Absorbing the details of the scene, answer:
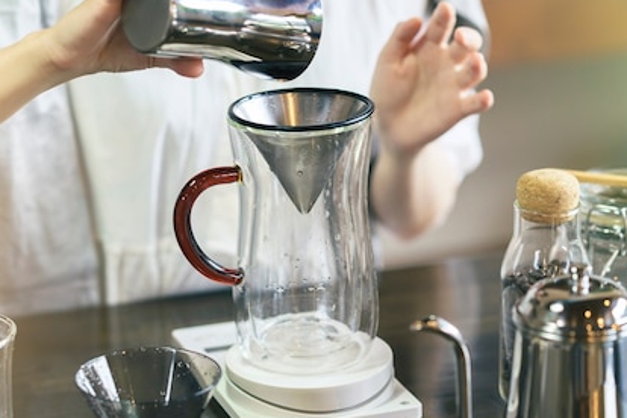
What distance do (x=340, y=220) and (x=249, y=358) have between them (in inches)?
6.3

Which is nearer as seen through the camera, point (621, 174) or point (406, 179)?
point (621, 174)

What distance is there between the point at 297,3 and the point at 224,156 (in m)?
0.57

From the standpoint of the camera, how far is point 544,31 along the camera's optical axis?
2.49 m

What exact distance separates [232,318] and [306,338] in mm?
225

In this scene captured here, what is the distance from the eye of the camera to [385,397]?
114 centimetres

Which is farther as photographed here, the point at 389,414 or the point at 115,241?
the point at 115,241

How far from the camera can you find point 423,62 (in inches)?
57.2

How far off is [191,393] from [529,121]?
2177 millimetres

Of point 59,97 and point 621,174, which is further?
point 59,97

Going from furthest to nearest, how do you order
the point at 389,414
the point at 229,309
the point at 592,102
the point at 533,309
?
1. the point at 592,102
2. the point at 229,309
3. the point at 389,414
4. the point at 533,309

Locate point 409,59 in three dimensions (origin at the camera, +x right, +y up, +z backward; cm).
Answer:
(11, 18, -147)

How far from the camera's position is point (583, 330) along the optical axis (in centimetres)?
92

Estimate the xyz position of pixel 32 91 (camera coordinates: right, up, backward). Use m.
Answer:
(-0.29, 0.12, -1.28)

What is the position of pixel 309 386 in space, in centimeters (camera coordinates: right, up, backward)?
(0, -16, -110)

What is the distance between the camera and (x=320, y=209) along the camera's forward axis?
1.15m

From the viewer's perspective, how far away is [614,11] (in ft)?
8.38

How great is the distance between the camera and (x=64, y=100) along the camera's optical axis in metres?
1.63

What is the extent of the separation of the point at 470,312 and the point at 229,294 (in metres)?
0.29

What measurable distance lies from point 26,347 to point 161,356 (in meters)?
0.31

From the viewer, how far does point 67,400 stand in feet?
3.96

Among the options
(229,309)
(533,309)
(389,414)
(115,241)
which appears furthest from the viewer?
(115,241)

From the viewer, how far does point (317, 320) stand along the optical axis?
1.18 metres
